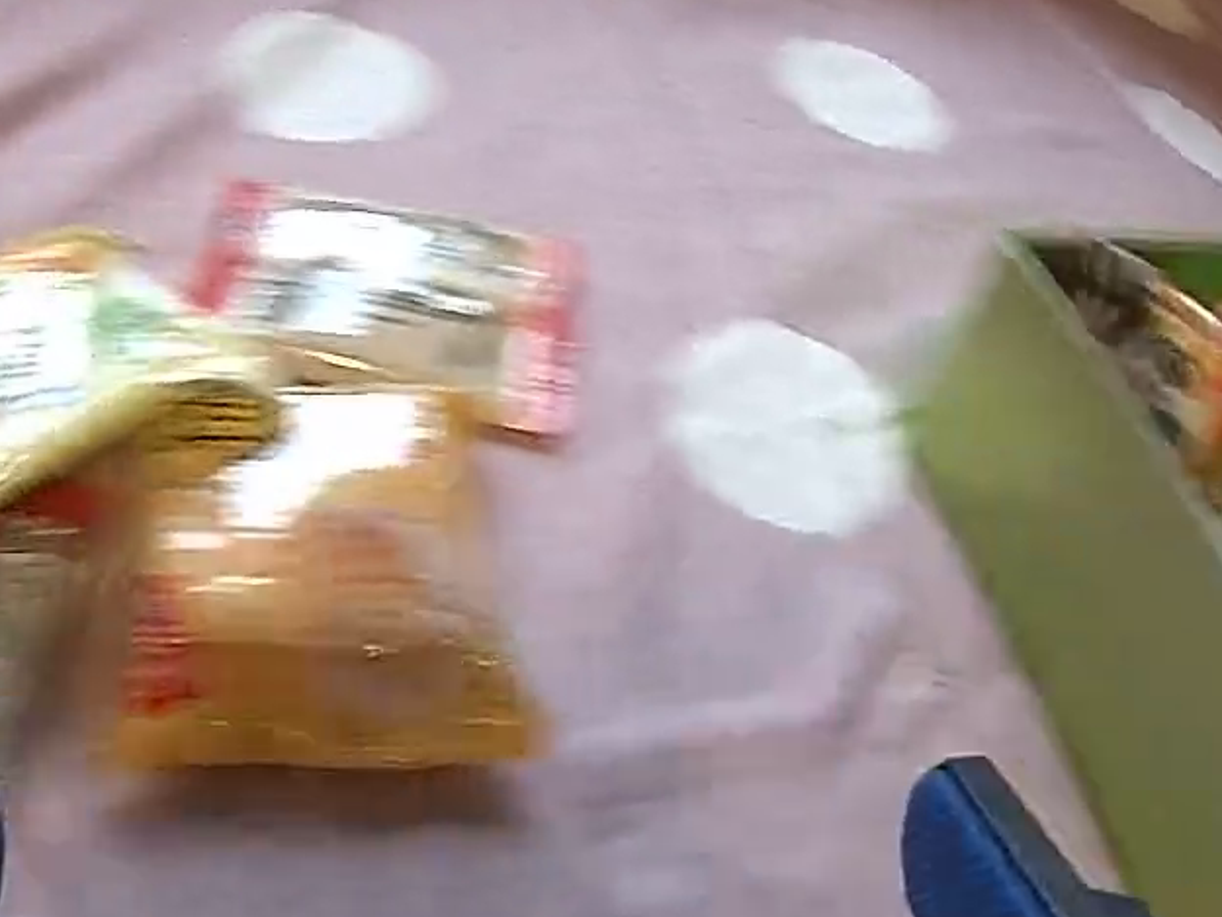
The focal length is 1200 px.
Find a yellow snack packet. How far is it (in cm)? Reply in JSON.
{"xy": [315, 597], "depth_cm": 21.1}
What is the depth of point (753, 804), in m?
0.228
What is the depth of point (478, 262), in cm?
31.1
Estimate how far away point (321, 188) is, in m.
0.333
